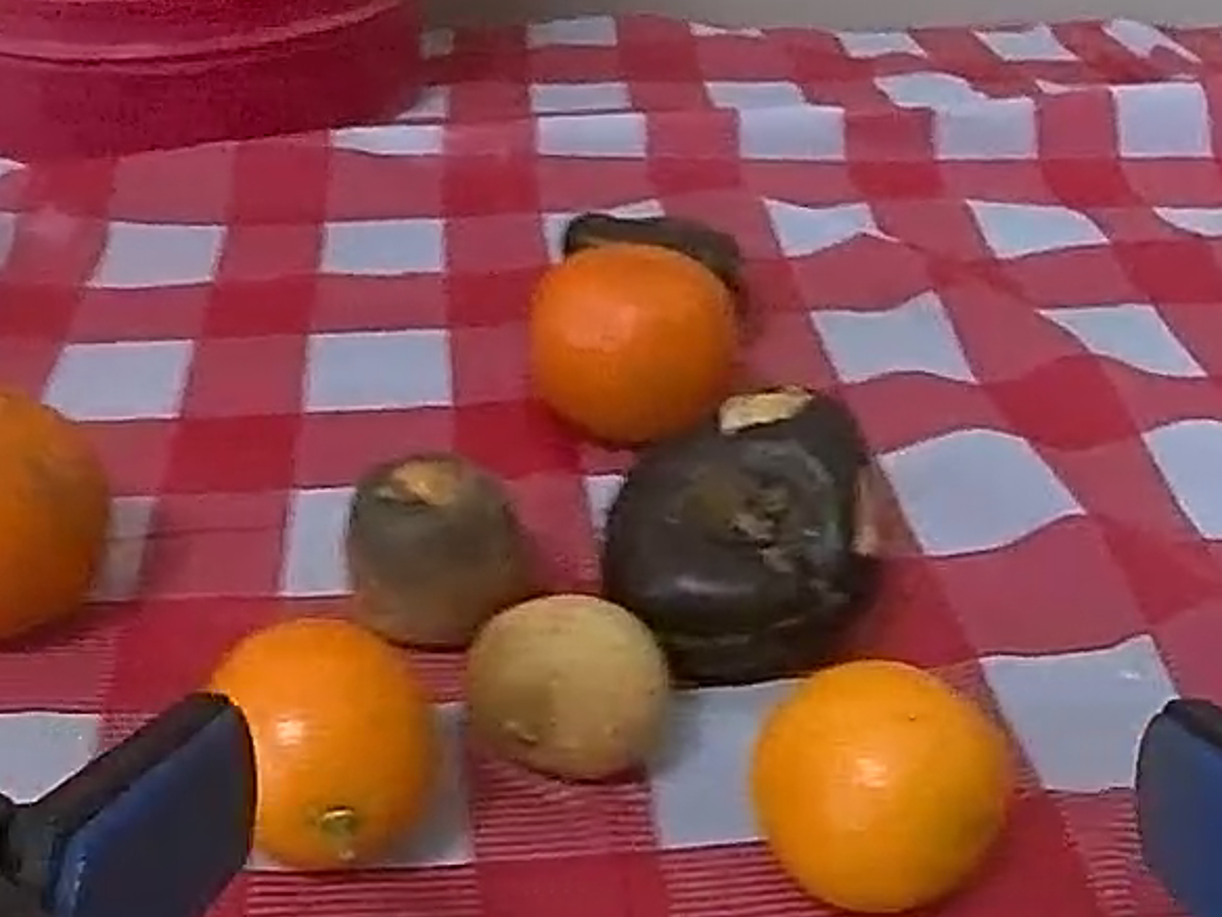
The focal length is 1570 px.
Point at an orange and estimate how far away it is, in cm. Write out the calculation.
Pixel: (879, 781)
Edges: (769, 716), (985, 860)
Size in pixels = √((985 - 769)² + (860 - 716)²) = 260 px
Actual size ≈ 3.3 cm
Depth = focal length · actual size / size in pixels = 1570 · 3.3 / 260 = 19.9 cm
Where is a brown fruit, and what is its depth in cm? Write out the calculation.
Pixel: (566, 677)
Edges: (465, 687), (668, 687)
Size in pixels = 668 - 465 = 203 px
Actual size ≈ 2.8 cm
Depth = focal length · actual size / size in pixels = 1570 · 2.8 / 203 = 21.7 cm
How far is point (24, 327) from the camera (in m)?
0.335
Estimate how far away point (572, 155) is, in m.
0.424
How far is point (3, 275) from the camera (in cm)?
35.9
